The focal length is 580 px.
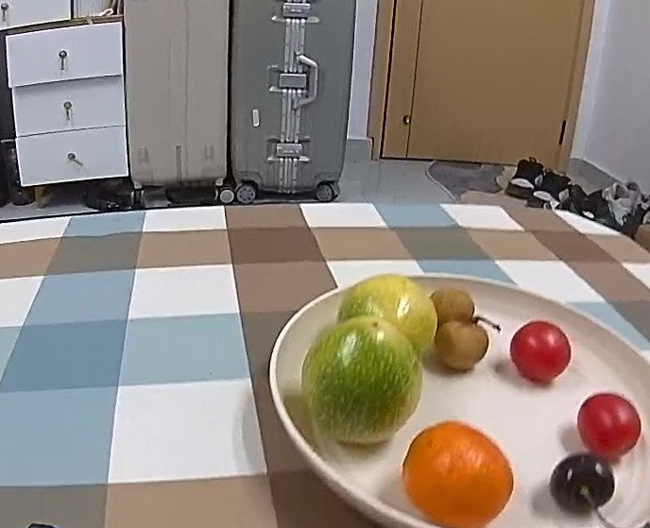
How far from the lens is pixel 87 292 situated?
0.344m

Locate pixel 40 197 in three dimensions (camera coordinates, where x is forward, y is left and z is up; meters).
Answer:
(1.643, 0.872, 0.232)

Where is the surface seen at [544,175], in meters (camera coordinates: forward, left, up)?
(1.957, -0.774, 0.335)

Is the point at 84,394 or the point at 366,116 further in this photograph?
the point at 366,116

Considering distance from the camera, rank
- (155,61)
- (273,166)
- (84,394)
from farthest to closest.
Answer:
(273,166)
(155,61)
(84,394)

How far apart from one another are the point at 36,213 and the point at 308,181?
827 mm

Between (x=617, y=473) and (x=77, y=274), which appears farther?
(x=77, y=274)

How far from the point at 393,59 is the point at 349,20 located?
23.48 inches

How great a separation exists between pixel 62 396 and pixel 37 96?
59.18 inches

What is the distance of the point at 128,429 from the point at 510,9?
2268 mm

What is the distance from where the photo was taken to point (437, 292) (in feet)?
1.020

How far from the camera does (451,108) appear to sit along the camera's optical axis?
7.253ft

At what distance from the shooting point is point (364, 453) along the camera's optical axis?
0.231 metres

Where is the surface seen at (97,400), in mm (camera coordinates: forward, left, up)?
(253, 107, -61)

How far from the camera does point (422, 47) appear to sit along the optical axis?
2086mm

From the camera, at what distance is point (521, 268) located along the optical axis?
16.68 inches

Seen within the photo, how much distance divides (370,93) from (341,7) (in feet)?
2.109

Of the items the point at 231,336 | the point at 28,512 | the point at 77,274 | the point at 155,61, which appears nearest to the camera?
the point at 28,512

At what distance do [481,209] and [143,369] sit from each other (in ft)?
1.214

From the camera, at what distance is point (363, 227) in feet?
1.534

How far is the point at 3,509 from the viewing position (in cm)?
18.7

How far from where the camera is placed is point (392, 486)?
0.215m

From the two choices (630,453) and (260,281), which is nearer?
(630,453)
